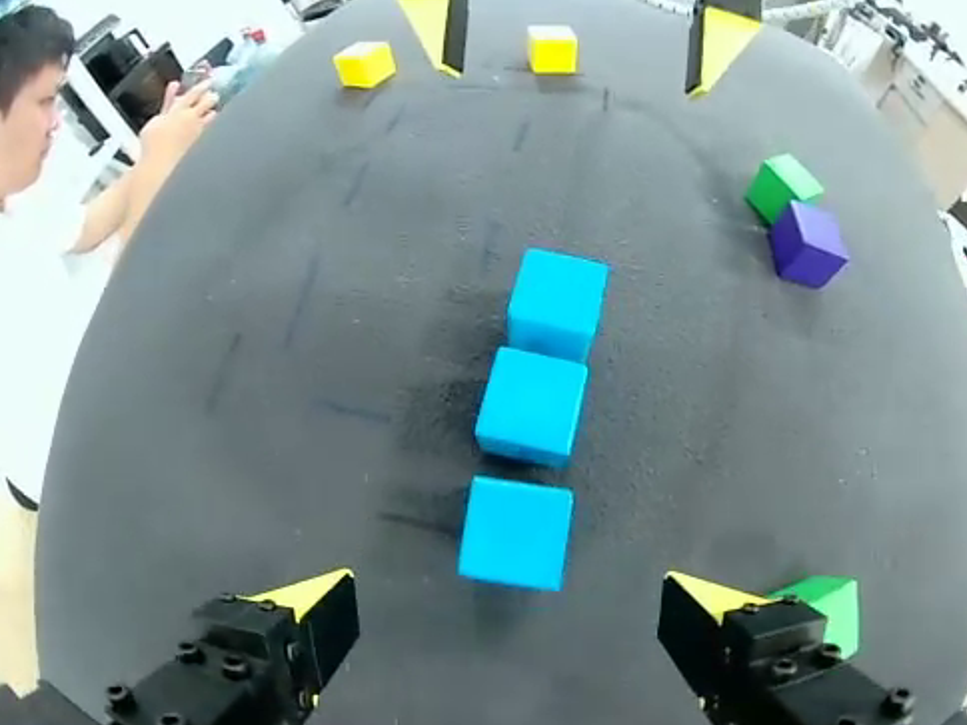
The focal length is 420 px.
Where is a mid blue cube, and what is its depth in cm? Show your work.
Pixel: (530, 414)
Endpoints: (484, 397), (578, 418)
Span in pixels = √((578 − 484)² + (418 − 397)²) = 96 px
True span ≈ 3.0 cm
Depth = focal length × true span ÷ span in pixels = 420 × 3.0 ÷ 96 = 13.1 cm
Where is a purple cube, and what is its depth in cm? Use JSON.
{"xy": [810, 250], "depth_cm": 14.8}
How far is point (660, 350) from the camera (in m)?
0.165
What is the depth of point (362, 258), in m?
0.182
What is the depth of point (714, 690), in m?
0.071
